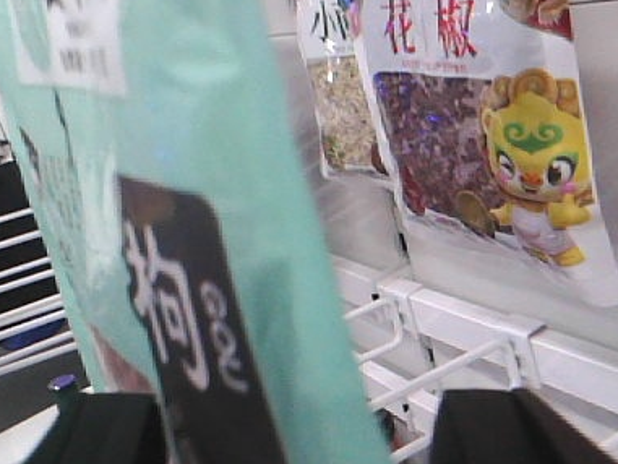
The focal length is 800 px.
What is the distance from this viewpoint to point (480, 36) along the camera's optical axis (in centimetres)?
28.4

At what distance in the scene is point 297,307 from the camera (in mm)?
85

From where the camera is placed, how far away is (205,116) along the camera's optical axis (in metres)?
0.087

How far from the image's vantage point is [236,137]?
0.278 feet

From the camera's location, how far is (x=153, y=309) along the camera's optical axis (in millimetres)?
112

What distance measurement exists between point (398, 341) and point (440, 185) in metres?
0.238

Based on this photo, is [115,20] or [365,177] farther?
[365,177]

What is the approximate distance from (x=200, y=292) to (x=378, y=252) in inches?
20.63

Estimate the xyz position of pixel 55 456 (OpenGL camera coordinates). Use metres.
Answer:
(-0.031, -0.027, -0.096)

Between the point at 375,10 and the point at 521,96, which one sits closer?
the point at 521,96

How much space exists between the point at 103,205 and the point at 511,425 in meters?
0.068

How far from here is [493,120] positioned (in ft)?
0.963

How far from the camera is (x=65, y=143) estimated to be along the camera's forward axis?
0.134m

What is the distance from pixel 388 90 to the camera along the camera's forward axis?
1.175ft

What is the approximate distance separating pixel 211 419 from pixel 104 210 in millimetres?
39

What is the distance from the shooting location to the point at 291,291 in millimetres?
85

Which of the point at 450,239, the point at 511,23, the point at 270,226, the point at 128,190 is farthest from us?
the point at 450,239

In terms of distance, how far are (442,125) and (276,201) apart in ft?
0.841

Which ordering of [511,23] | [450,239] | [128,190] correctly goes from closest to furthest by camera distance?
[128,190] → [511,23] → [450,239]

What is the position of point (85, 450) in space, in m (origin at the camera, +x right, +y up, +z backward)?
(-0.027, -0.027, -0.097)

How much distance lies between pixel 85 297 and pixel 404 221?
268 mm

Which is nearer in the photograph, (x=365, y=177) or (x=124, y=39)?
(x=124, y=39)

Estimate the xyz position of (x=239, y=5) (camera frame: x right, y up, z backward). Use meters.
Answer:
(-0.007, 0.023, -0.081)
